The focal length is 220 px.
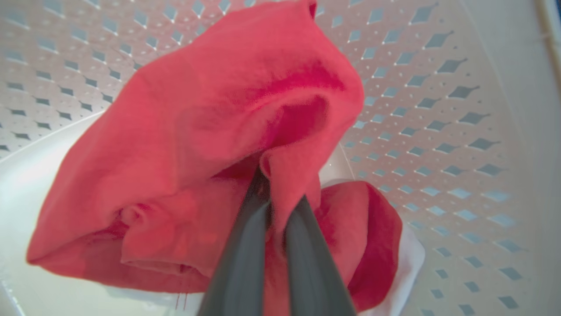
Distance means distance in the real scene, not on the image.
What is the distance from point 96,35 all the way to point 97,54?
0.011 m

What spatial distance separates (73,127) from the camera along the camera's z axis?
0.126 metres

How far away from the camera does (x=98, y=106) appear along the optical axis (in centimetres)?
12.4

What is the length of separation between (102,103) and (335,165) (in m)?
0.155

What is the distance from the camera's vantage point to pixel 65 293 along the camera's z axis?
0.124 m

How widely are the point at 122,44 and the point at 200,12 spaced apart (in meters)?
0.038

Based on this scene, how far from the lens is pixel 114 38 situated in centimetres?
9.1

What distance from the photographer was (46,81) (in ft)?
0.297

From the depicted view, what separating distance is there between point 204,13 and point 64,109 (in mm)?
92

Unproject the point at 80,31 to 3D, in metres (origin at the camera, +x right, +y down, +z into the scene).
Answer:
(-0.078, -0.047, 0.080)

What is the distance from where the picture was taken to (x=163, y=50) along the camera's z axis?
10.9 cm

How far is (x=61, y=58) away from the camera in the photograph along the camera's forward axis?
85mm

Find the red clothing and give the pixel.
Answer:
(210, 127)

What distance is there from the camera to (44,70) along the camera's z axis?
86 millimetres

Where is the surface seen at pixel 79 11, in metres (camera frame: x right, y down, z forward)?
(-0.073, -0.051, 0.073)
